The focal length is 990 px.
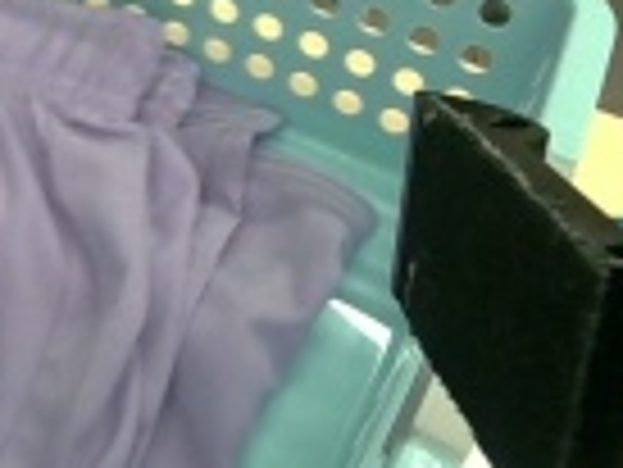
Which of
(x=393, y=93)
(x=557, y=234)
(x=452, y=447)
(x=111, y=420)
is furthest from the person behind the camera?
(x=393, y=93)

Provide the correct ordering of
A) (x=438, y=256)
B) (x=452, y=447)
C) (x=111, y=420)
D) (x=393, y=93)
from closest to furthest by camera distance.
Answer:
(x=438, y=256) → (x=452, y=447) → (x=111, y=420) → (x=393, y=93)

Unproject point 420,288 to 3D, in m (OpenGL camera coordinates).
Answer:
(0.012, -0.006, -0.116)

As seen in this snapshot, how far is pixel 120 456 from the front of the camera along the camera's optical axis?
22.9 cm

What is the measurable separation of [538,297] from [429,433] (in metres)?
0.088

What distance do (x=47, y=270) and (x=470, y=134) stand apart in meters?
0.182

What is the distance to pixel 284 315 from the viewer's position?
279 millimetres

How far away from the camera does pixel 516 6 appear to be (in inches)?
10.72

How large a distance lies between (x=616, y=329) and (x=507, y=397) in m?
0.016

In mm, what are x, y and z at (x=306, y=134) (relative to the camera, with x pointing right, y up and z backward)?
(-3, 32, -320)

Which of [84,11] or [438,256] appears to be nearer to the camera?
[438,256]

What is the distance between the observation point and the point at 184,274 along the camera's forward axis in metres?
0.273

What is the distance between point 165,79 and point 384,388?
124 mm

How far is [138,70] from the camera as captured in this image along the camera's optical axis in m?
0.302

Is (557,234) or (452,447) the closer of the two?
(557,234)

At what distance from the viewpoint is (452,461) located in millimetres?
172

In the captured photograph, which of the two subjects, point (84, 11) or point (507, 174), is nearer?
point (507, 174)

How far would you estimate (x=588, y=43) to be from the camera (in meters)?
0.252

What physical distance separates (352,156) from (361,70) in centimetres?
2.9

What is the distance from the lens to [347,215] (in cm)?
30.5

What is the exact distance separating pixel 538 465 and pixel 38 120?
231 mm

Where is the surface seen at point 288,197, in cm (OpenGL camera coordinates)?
(-0.8, 1.1, -30.5)

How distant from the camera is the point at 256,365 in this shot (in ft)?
0.868
